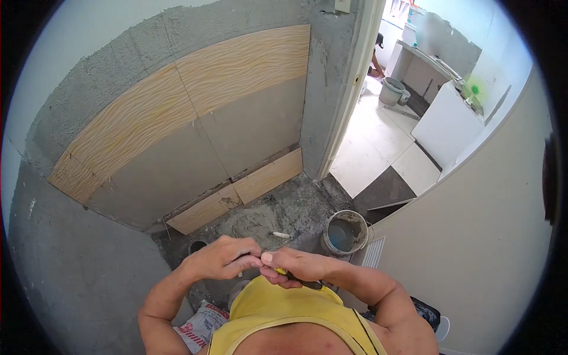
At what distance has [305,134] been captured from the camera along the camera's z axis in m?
1.29

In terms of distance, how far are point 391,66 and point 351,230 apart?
3.09 metres

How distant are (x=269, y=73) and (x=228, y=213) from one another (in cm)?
117.3

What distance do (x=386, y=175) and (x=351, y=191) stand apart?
1.430ft

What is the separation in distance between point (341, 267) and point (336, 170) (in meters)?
1.36

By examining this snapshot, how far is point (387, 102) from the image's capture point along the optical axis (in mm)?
2009

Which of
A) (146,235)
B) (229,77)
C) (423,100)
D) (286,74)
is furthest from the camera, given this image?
(423,100)

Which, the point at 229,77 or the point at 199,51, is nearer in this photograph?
the point at 199,51

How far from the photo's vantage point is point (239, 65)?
63.0 centimetres

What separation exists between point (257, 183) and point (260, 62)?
0.93 metres

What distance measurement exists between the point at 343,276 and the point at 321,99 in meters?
0.89

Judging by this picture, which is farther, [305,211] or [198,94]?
[305,211]

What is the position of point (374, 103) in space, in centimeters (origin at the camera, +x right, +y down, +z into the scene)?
(131.1, -105.8, 212.3)

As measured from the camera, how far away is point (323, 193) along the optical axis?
1.58 meters

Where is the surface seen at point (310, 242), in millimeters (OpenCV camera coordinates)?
(249, 509, 1403)

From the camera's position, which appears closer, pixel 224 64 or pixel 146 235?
pixel 224 64

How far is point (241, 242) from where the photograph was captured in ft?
0.90

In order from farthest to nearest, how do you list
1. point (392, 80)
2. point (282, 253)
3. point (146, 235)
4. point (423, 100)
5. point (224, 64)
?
point (423, 100) → point (392, 80) → point (146, 235) → point (224, 64) → point (282, 253)

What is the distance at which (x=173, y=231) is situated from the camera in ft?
4.38

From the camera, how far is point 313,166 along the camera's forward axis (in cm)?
147.6

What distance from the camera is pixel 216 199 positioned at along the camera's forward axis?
1347mm

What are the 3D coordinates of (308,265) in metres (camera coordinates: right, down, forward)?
(0.045, 0.135, 0.261)

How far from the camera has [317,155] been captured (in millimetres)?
1328
